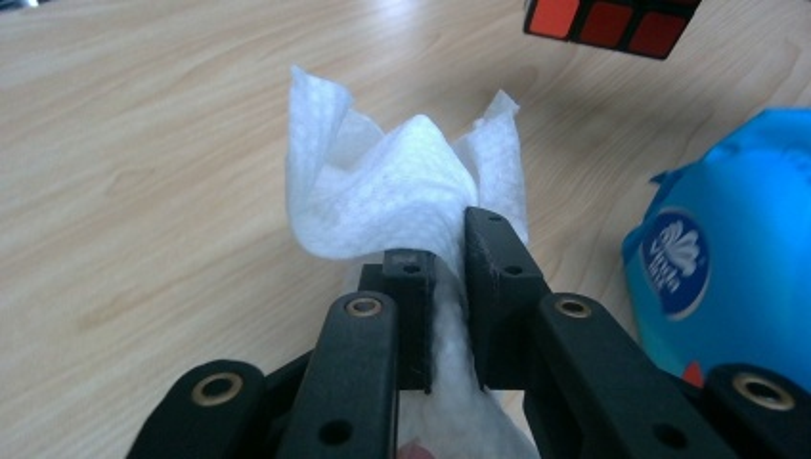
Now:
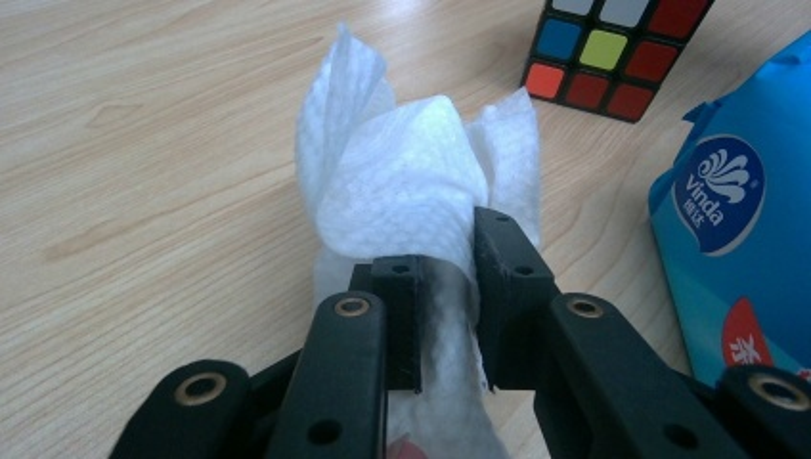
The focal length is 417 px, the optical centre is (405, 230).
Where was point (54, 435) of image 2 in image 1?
out of view
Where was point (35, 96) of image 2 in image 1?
[57, 164]
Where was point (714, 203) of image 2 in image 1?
[673, 270]
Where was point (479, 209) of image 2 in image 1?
moved
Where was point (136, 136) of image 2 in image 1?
[152, 202]
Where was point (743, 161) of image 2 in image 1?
[694, 236]
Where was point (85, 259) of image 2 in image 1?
[114, 327]
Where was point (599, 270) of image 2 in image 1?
hidden
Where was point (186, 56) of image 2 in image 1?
[193, 116]
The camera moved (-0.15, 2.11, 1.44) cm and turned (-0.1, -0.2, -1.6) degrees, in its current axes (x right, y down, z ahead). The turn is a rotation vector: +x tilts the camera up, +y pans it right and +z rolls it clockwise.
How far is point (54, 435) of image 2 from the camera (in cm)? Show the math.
In image 1: out of view, so can't triangulate
Estimated depth ≈ 9.7 cm
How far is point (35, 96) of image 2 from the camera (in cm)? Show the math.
In image 1: (57, 164)
Lens distortion: small
With the camera's turn undone = (57, 164) rotated by (0.1, 0.2, 1.6) degrees = (61, 154)
Parallax in y = 154 − 96 = 58 px
Pixels from centre = 154 − 230 = -76 px
Depth = (focal length × move down − pixels from centre × move ahead) ÷ parallax = (417 × 2.11 − (-76) × 1.44) ÷ 58 = (879.87 − (-109.44)) ÷ 58 = 989.31 ÷ 58 = 17.1 cm
